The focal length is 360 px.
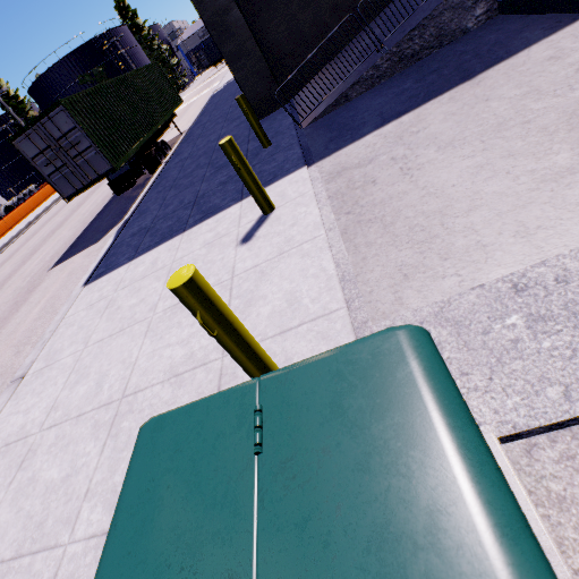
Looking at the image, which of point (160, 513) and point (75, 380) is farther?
point (75, 380)

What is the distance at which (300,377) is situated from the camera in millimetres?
1373

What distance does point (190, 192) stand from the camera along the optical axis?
8259mm

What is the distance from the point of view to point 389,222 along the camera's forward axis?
372cm

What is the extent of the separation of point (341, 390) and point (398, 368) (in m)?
0.20

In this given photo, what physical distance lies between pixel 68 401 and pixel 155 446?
3.48 m

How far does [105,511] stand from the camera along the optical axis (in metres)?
2.79

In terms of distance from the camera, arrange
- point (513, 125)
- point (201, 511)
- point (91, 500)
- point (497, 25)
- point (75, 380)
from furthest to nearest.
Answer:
point (497, 25), point (75, 380), point (513, 125), point (91, 500), point (201, 511)

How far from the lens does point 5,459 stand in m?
3.97

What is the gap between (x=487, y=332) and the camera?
242cm

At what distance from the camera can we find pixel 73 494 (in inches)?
121

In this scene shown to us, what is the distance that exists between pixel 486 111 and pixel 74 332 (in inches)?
258

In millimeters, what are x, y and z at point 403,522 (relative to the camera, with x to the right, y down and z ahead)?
(263, 542, 920)

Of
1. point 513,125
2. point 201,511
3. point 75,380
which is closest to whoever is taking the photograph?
point 201,511

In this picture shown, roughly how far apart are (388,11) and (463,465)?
10.8 metres

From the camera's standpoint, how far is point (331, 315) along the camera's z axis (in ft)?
10.2

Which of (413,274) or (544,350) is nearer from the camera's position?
(544,350)

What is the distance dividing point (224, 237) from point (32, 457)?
137 inches

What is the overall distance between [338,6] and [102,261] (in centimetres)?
875

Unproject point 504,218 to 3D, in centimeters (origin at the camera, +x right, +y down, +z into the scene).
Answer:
(171, -59, 302)

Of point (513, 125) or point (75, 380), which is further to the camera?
point (75, 380)

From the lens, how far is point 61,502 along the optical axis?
3.08m

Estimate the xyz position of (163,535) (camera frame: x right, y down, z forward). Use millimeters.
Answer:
(-402, 771, 1181)
